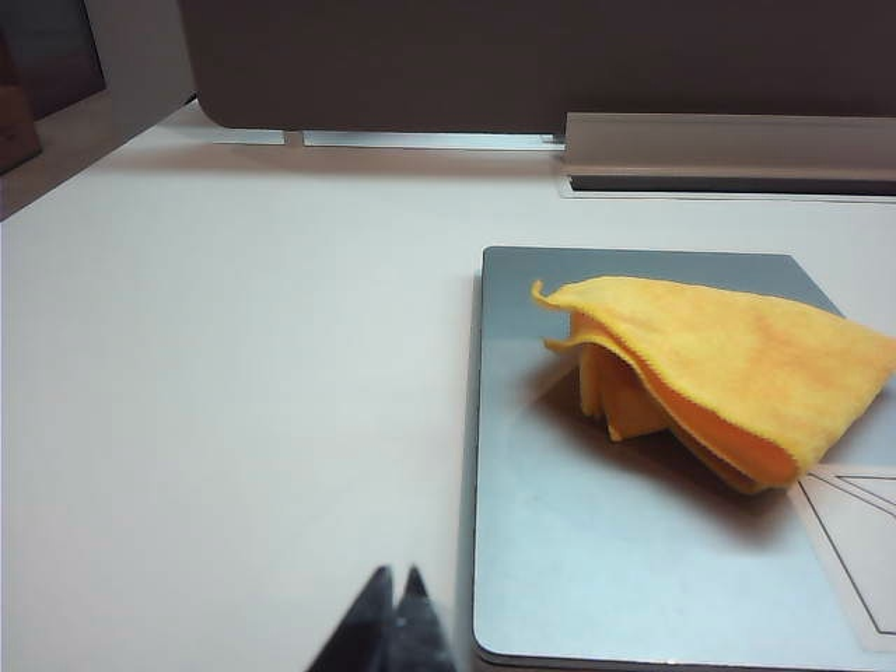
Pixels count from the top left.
how much further does the gripper need to advance to be level with the point at pixel (588, 559)
I need it in centimetres. Just the number. 10.9
Lateral shift needed to align the end effector with the point at pixel (588, 559)? I need it in centimetres. Just the number. Count right as positive. 5.8
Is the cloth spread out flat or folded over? Loosely folded over
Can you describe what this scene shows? A yellow cloth lies on a flat grey panel that rests on a white surface. A dark panel runs along the back, and the dark tips of a gripper show at the bottom edge.
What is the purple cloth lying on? The cloth is yellow, not purple, and it lies on a flat grey panel.
